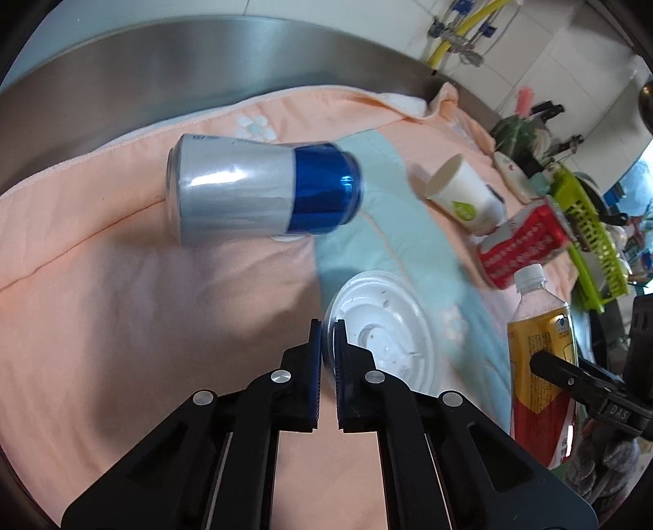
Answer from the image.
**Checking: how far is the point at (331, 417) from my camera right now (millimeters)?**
approximately 122 millimeters

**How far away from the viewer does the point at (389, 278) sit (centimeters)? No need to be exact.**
approximately 15 centimeters

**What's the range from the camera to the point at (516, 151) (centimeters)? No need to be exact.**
approximately 55 centimeters

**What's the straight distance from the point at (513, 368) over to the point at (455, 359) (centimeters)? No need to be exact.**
approximately 5 centimeters

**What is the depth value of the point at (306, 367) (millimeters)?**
approximately 86 millimeters

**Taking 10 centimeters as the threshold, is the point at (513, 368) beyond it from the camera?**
yes

